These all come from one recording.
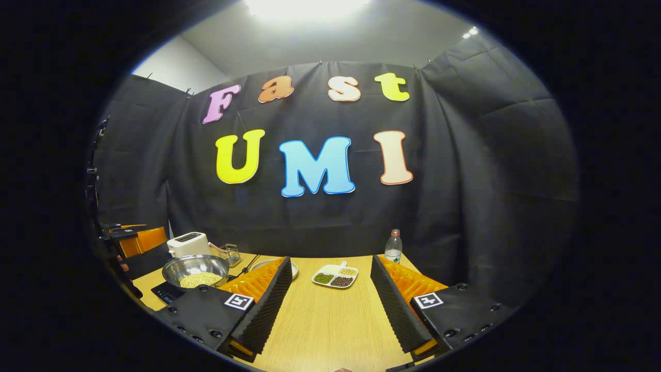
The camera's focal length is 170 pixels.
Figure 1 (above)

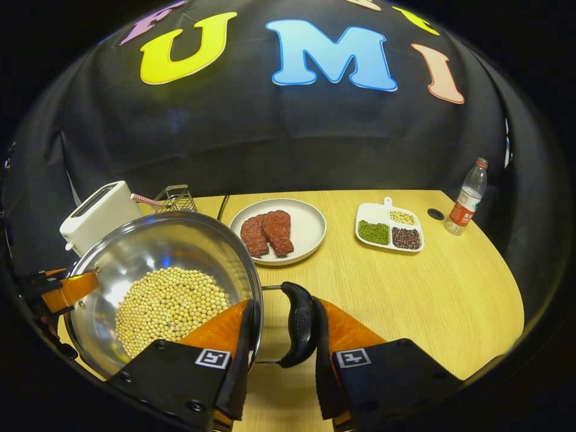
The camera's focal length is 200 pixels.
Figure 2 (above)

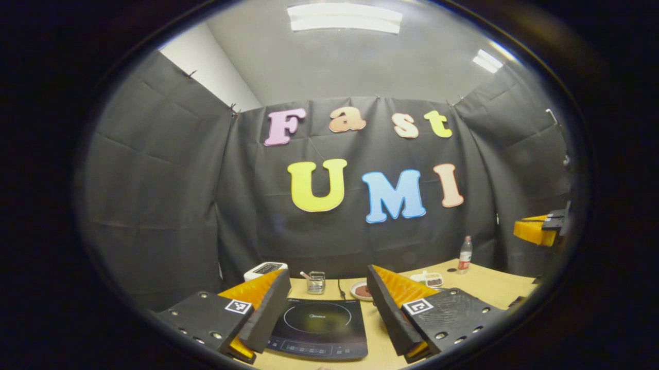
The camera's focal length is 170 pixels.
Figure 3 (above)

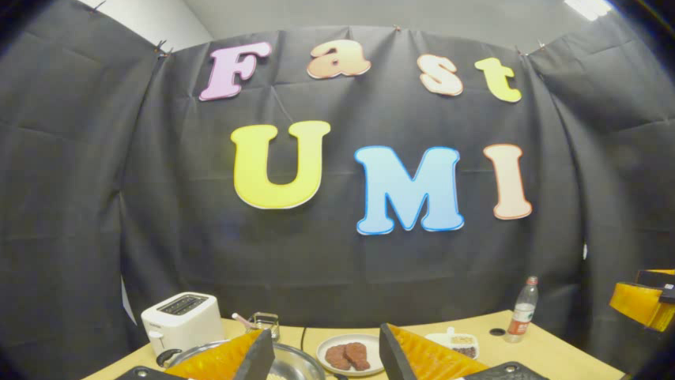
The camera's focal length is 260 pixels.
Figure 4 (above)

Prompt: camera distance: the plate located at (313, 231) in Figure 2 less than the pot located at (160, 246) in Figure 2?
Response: No.

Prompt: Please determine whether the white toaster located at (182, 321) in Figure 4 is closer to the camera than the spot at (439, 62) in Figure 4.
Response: Yes.

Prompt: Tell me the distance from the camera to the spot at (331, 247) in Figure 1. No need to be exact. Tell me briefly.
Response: Looks like 782 mm.

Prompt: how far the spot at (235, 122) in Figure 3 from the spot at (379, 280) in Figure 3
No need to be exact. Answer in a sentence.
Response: It's about 1524 mm.

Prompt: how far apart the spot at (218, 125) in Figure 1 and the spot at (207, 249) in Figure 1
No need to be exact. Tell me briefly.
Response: Around 834 mm.

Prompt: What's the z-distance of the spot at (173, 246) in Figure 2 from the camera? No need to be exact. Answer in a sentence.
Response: It's 212 mm away.

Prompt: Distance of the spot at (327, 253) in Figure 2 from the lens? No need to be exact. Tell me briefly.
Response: Maybe 369 mm.

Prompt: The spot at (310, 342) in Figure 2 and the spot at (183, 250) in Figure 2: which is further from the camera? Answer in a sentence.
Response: The spot at (183, 250) in Figure 2 sits farther back.

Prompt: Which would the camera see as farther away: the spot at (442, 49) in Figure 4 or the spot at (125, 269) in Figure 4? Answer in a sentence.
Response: The spot at (442, 49) in Figure 4 is further.

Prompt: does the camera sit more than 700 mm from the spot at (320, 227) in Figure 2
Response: No.

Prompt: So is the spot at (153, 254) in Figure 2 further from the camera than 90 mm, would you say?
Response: Yes.

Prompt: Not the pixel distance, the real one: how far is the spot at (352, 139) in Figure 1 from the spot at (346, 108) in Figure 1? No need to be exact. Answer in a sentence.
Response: That's roughly 214 mm.

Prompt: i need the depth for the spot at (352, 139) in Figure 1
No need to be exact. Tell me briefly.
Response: Depth: 789 mm.

